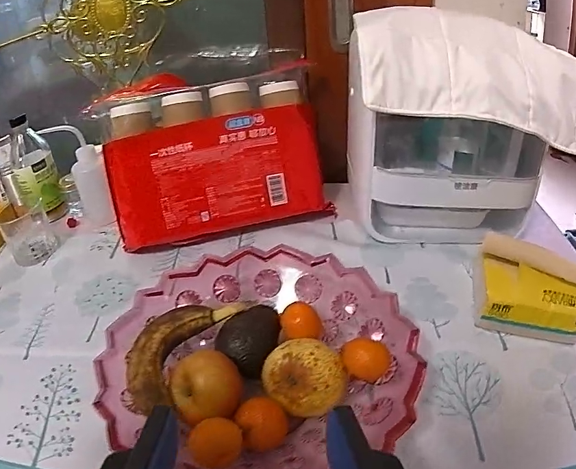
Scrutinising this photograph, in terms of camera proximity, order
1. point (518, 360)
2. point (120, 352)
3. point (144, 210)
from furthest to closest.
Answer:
point (144, 210), point (518, 360), point (120, 352)

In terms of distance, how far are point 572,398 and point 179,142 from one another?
1.785 feet

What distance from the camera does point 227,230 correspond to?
55.7cm

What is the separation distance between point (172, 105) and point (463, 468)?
52.2 centimetres

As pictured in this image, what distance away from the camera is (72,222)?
62.9 centimetres

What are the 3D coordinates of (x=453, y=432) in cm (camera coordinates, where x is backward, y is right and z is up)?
(-32.6, 15.4, -17.1)

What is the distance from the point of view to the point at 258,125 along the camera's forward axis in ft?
1.744

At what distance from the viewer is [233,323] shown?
0.372m

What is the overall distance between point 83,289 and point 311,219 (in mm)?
331

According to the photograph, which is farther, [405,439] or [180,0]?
[180,0]

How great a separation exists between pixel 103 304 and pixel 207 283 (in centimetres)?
15.7

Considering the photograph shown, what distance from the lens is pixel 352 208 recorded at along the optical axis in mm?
627

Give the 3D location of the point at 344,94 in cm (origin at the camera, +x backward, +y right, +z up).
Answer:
(-62.7, 8.9, 22.0)

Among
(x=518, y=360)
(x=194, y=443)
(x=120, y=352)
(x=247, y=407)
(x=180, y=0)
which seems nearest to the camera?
(x=194, y=443)

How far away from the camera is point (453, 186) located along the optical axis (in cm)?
47.6

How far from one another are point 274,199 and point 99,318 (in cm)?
27.1

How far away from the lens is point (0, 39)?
565 mm

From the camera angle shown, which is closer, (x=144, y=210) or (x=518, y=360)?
(x=518, y=360)

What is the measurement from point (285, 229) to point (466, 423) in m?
0.352

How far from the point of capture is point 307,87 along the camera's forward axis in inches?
22.78

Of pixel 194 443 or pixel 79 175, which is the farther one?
pixel 79 175

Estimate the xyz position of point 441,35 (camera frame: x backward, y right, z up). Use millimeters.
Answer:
(-409, 172, 226)

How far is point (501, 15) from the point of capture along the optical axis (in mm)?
526
